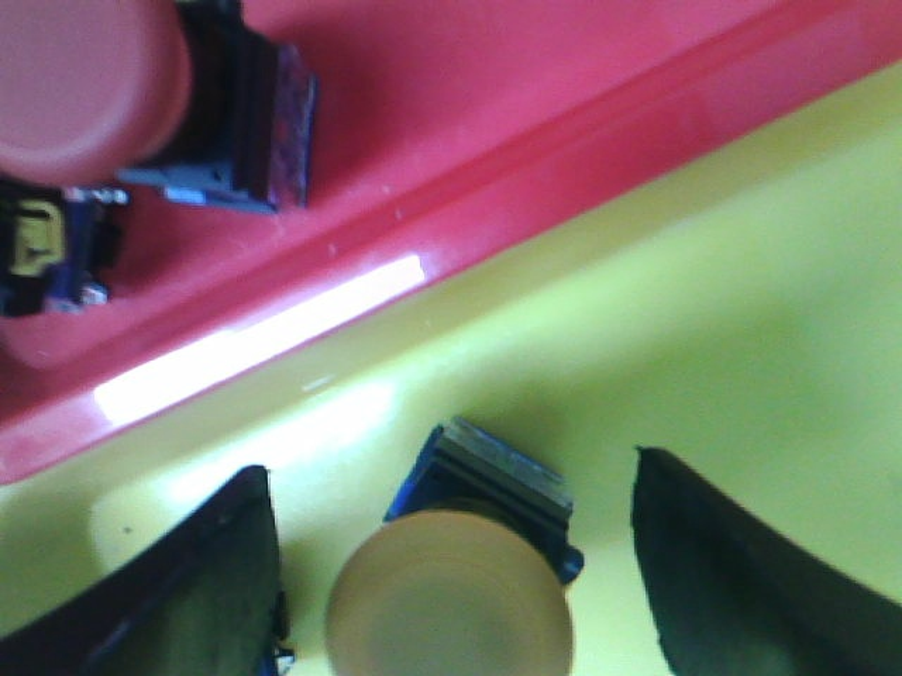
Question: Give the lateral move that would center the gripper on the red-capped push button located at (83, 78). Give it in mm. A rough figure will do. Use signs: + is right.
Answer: -54

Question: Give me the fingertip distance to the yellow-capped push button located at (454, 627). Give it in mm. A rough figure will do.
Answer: 20

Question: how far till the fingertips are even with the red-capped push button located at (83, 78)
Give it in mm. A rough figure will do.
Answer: 6

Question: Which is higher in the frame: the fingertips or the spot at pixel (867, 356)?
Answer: the spot at pixel (867, 356)

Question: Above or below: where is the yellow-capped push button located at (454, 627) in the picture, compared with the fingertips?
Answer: below

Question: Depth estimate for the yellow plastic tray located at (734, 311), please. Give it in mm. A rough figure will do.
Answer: 169

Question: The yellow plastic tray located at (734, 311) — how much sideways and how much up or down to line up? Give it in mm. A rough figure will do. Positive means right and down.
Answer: (67, -14)

